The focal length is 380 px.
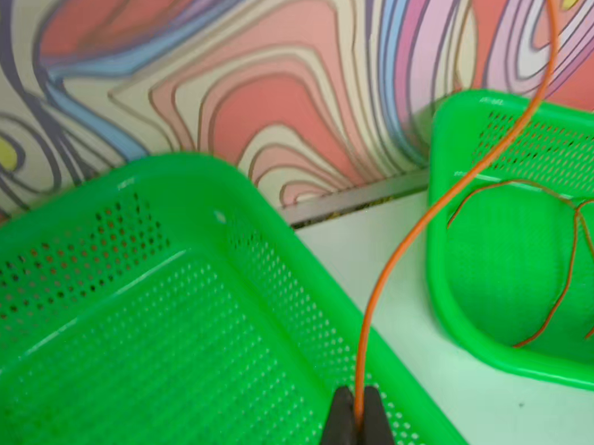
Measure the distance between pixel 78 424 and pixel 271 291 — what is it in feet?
0.533

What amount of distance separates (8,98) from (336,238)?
0.272 metres

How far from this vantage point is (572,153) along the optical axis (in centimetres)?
38.3

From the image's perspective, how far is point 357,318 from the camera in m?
0.258

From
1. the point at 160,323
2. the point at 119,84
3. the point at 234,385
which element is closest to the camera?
the point at 119,84

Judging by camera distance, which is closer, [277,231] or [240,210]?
[277,231]

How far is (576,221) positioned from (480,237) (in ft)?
0.400

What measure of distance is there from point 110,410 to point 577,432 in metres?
0.386

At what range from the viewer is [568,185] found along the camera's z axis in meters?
0.412

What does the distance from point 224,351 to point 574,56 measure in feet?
1.547

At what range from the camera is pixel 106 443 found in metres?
0.311

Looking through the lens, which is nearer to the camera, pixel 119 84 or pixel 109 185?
pixel 119 84

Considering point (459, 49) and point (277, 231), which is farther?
point (459, 49)

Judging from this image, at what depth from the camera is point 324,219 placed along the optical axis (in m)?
0.422

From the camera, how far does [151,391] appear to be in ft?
1.072

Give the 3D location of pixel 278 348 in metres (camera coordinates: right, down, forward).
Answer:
(-0.013, 0.099, 0.338)

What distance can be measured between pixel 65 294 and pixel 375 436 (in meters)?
0.325

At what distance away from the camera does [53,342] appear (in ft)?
1.123

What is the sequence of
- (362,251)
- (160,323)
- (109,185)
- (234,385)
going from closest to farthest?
(109,185), (234,385), (160,323), (362,251)

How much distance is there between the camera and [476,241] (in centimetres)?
39.1

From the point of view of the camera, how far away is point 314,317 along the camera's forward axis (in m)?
0.286

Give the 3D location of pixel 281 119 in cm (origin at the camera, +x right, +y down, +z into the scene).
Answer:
(-1.1, -8.5, 33.5)

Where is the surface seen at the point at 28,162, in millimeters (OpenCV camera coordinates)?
(-184, -40, 295)
